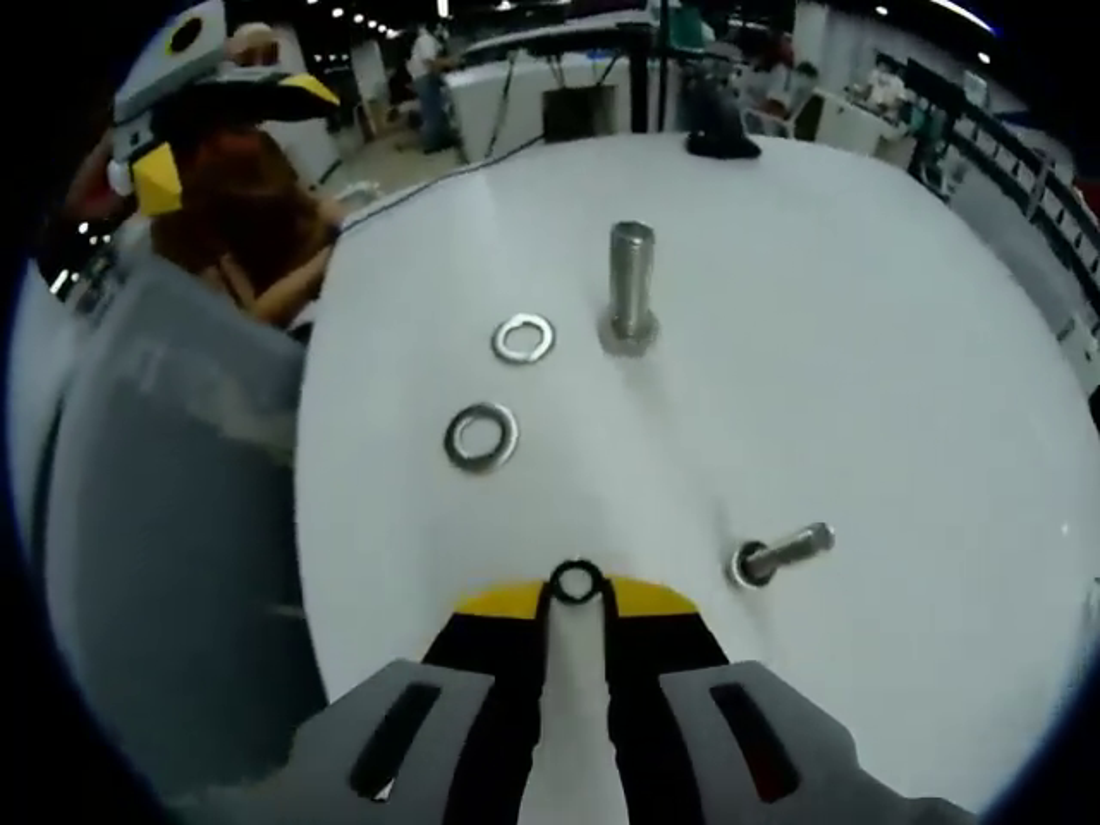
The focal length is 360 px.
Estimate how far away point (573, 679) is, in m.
0.114
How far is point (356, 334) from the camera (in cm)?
22.3
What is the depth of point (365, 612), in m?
0.132
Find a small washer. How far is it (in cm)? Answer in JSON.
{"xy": [513, 356], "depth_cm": 19.1}
